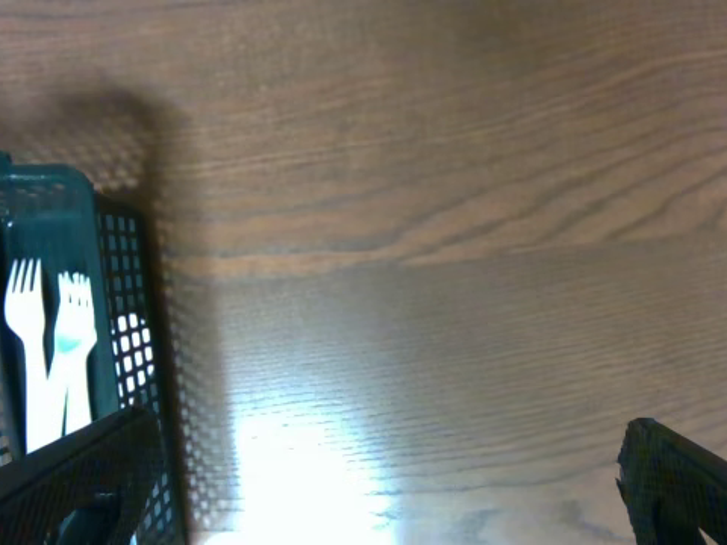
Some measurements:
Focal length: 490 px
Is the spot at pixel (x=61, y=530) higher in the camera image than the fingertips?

no

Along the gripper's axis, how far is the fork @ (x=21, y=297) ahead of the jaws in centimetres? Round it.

22

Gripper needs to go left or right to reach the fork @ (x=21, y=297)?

left

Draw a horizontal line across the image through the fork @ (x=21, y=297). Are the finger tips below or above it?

below

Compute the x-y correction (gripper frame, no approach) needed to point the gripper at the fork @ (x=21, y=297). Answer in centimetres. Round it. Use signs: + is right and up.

[-25, -9]

